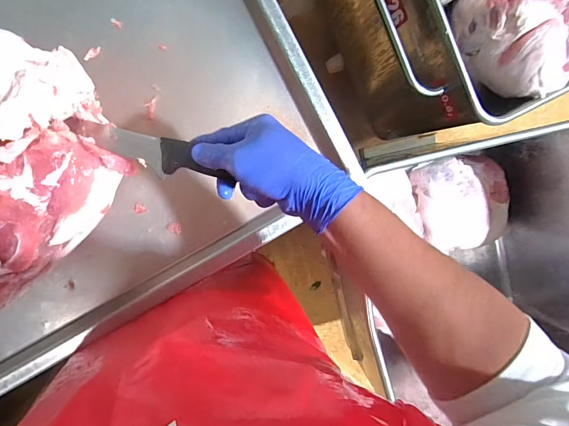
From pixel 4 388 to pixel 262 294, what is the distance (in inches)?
15.74

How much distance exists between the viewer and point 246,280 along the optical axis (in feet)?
2.308

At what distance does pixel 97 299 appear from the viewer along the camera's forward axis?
1.826 ft

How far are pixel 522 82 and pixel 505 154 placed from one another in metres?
0.506

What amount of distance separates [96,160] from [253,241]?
26.0cm

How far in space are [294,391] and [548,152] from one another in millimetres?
1108

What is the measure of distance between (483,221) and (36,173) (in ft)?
3.925

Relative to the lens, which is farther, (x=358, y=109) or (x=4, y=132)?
(x=358, y=109)

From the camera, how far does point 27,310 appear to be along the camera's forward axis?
529 millimetres

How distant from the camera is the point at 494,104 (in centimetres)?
80.1

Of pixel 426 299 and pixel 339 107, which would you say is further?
pixel 339 107

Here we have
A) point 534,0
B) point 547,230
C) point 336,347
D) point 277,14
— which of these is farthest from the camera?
point 336,347

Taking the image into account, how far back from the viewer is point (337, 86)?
1231 mm

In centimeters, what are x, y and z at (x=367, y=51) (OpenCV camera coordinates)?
(22.9, -45.3, 97.5)

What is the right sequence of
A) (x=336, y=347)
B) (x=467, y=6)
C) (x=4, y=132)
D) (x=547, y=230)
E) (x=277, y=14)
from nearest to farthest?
(x=4, y=132) < (x=277, y=14) < (x=467, y=6) < (x=547, y=230) < (x=336, y=347)

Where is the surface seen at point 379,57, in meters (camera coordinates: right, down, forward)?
(0.252, -0.418, 0.939)

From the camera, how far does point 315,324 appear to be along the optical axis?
4.934 feet

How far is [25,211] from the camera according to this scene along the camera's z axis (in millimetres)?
360

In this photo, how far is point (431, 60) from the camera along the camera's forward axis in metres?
0.788

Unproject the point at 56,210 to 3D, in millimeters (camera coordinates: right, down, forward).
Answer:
(-250, -3, 378)

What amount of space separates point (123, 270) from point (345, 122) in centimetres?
90.0

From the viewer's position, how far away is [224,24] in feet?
1.789

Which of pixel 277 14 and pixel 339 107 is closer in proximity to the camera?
pixel 277 14
